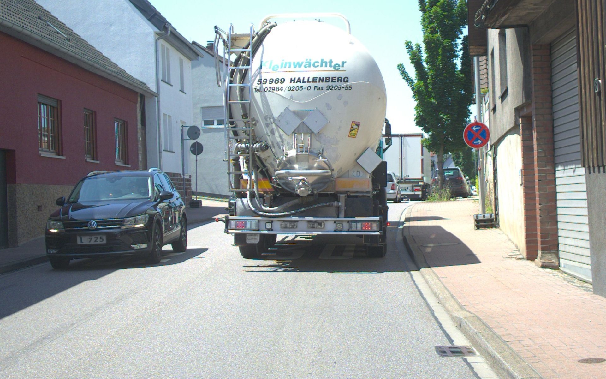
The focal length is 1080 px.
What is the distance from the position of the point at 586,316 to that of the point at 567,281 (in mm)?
3848

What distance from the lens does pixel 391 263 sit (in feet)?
57.4

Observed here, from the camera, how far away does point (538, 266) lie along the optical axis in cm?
1603

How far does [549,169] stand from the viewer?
50.2 ft

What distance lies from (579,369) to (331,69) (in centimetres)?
878

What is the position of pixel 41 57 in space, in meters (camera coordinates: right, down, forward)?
(-6.11, -2.98, 25.46)

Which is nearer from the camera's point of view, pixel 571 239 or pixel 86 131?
pixel 571 239

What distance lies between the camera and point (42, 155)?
2546cm

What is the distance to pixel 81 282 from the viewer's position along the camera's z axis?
1567 cm

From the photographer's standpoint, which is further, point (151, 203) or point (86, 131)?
point (86, 131)

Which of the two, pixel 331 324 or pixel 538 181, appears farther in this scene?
pixel 538 181

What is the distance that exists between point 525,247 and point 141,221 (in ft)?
21.0

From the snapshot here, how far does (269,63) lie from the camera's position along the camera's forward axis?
52.0 feet

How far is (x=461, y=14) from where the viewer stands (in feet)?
146

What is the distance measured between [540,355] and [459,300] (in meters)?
4.19

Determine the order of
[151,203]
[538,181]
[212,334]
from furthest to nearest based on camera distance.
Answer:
[151,203] > [538,181] > [212,334]

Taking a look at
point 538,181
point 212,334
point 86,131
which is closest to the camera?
point 212,334

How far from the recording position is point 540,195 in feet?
54.2

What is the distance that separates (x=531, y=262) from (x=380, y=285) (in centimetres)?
339

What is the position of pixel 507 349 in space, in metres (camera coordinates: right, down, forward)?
(1.61, 1.26, 8.42)

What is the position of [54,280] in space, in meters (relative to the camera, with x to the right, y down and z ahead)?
(-3.66, 1.40, 16.07)

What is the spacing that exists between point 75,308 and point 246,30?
5.53 meters

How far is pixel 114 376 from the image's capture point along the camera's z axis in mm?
7965
